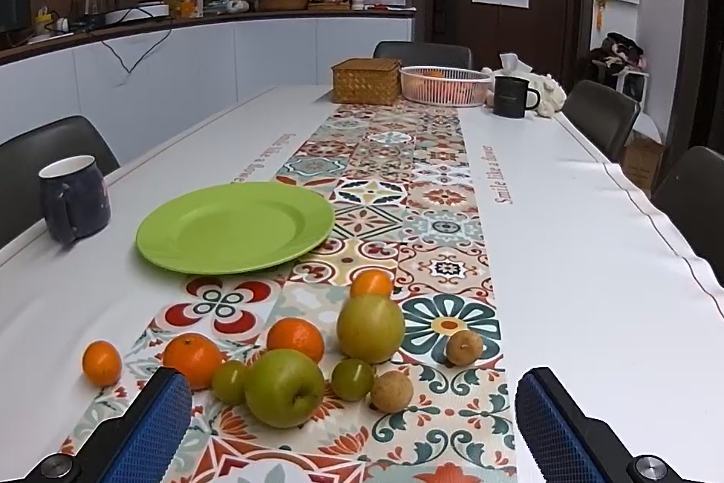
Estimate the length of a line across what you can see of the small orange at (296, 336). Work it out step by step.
Physical span: about 3.9 cm
Opposite edges: (269, 329), (324, 345)
Span in the image = sqrt((324 - 269)^2 + (345 - 329)^2) = 57 px
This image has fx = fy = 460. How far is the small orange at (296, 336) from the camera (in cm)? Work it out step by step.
Distance from the camera = focal length * physical span / span in the image = 460 * 3.9 / 57 = 31.5 cm
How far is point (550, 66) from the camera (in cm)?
234.8
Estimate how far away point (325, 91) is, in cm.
130.0
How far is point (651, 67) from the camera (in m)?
1.82
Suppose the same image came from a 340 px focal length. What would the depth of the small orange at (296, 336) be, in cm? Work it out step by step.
Distance from the camera = focal length * physical span / span in the image = 340 * 3.9 / 57 = 23.3 cm
